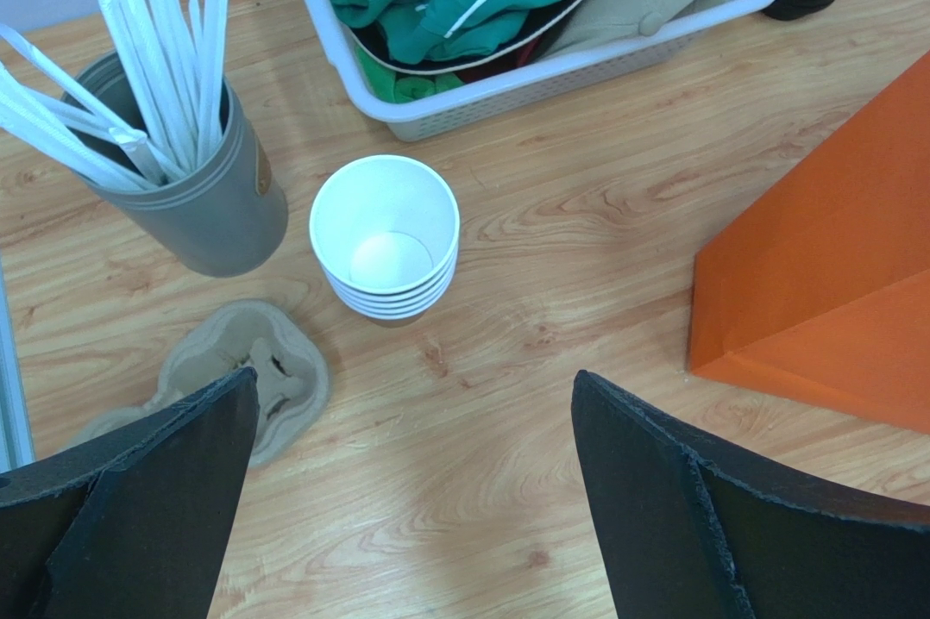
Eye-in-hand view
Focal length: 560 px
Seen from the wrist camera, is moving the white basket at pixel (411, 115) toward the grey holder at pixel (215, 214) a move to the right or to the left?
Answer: Left
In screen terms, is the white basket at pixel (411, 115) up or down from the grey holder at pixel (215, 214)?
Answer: Up
